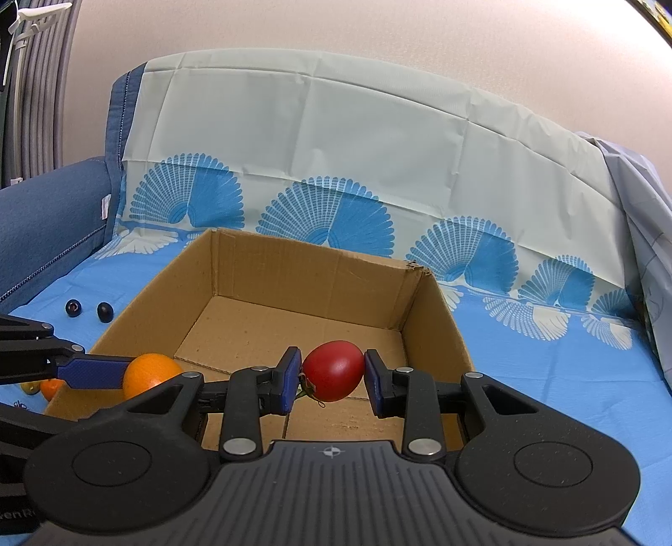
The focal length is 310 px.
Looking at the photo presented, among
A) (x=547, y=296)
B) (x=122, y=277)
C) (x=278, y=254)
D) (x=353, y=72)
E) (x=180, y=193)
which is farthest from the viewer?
(x=547, y=296)

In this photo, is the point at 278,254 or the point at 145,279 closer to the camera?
the point at 278,254

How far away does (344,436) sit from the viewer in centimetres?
27.0

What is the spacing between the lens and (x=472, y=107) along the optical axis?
531mm

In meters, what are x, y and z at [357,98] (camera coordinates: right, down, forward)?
(0.048, -0.353, 0.531)

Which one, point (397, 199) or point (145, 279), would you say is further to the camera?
point (397, 199)

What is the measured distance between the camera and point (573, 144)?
0.54 m

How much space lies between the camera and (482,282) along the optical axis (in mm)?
633

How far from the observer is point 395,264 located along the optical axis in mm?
380

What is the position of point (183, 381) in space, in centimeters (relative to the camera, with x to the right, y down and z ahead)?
(-4.6, 3.1, 8.6)

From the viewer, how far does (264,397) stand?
9.9cm

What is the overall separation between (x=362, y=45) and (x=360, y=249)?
508 mm

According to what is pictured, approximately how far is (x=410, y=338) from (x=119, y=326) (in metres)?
0.32

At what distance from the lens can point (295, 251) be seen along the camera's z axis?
380 mm

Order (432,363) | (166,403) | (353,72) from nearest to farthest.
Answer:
1. (166,403)
2. (432,363)
3. (353,72)

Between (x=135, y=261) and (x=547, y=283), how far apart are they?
89.4 centimetres

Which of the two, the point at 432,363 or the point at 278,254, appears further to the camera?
the point at 278,254

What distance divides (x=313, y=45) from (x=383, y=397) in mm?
800

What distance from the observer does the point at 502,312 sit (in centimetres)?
56.1

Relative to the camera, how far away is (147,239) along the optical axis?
23.19 inches

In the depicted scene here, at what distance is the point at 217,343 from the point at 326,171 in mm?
382

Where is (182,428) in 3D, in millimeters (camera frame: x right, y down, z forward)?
(-34, 34, 60)

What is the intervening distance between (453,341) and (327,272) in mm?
181
